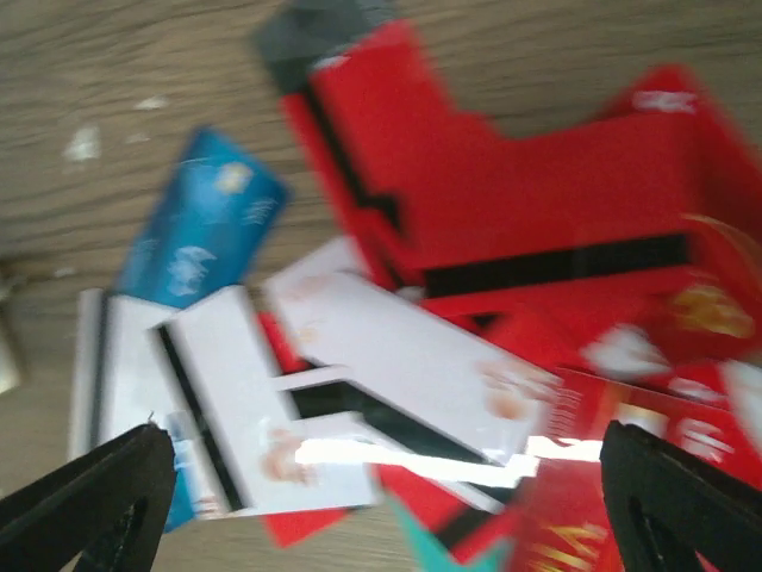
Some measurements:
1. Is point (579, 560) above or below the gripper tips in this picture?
Below
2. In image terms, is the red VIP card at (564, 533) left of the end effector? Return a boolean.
False
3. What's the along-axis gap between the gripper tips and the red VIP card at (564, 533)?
3.4 cm
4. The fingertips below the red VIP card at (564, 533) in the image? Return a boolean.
False
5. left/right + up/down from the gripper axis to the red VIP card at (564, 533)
6.0 cm to the right and 6.9 cm down
